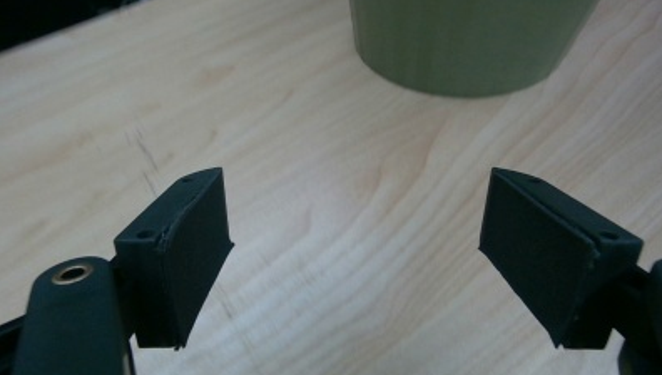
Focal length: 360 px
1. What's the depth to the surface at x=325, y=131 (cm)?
24.5 cm, roughly.
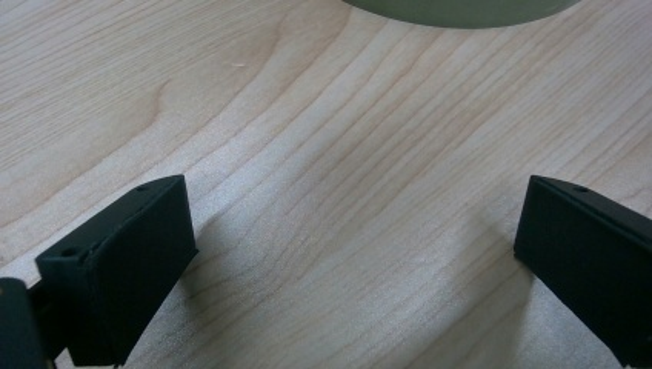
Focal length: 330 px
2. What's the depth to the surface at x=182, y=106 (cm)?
11.7 cm, roughly.
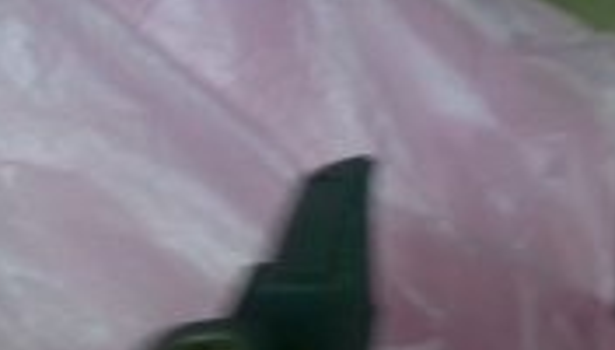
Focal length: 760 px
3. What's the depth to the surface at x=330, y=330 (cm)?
7.1 cm, roughly.
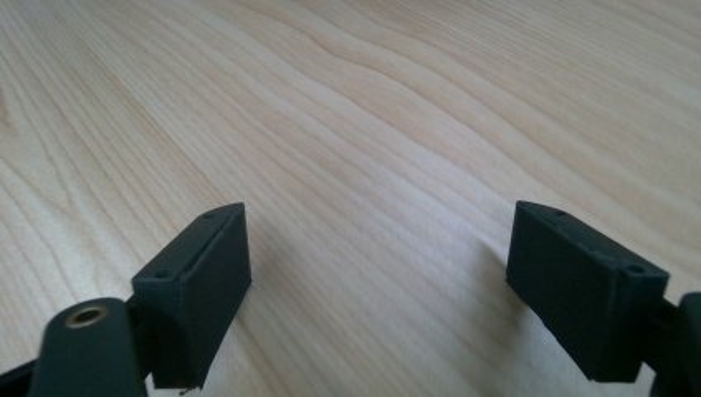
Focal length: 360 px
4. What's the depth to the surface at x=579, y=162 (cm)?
12.2 cm, roughly.
